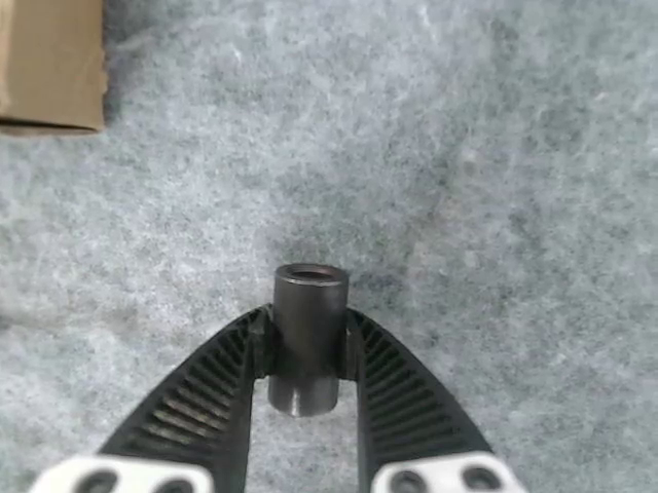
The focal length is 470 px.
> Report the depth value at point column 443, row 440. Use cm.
8.3 centimeters
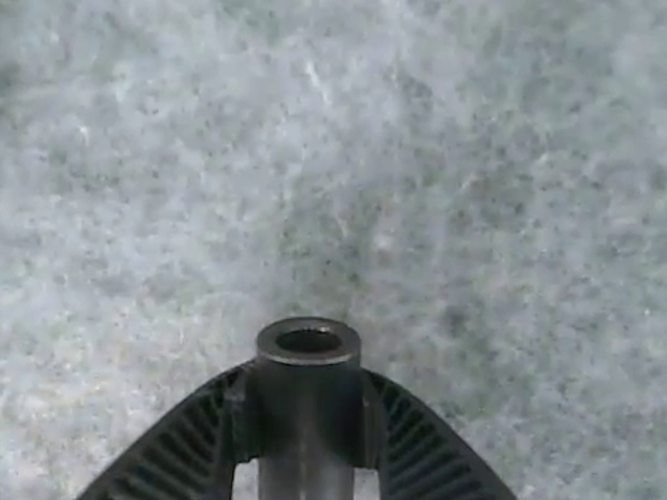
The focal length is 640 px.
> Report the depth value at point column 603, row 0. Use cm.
13.3 centimeters
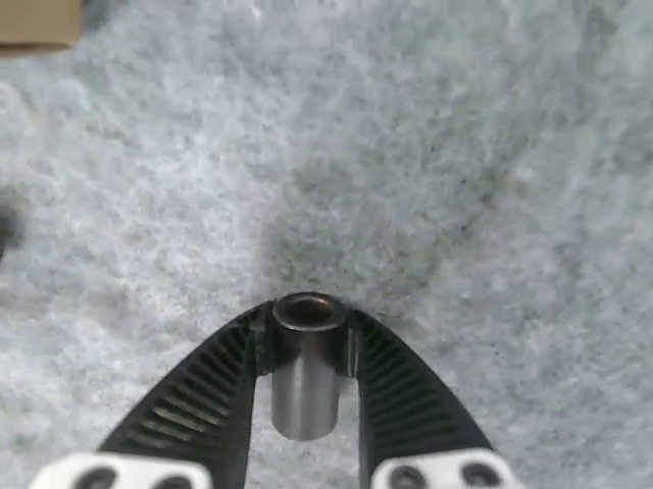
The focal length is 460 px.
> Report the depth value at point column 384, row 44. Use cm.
9.9 centimeters
